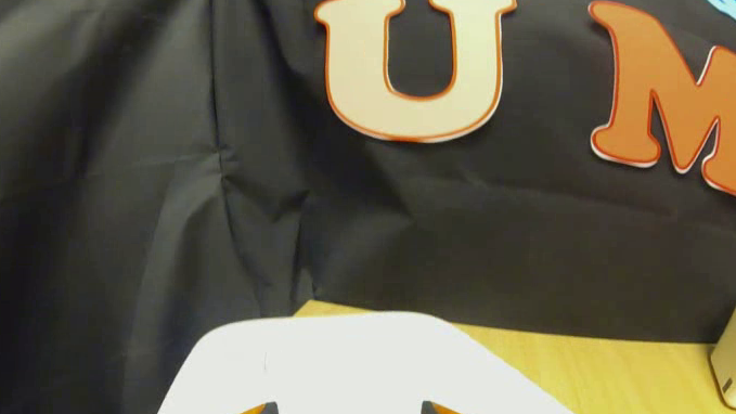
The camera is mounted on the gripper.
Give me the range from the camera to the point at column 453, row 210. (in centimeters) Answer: Estimated at 38 cm.
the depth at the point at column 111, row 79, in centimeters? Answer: Depth: 39 cm.
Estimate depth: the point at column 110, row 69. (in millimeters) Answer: I'd say 389 mm.
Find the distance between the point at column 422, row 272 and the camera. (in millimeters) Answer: Close to 409 mm.
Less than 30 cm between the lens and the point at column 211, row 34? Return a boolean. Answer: false
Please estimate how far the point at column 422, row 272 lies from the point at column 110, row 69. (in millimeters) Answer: 573 mm
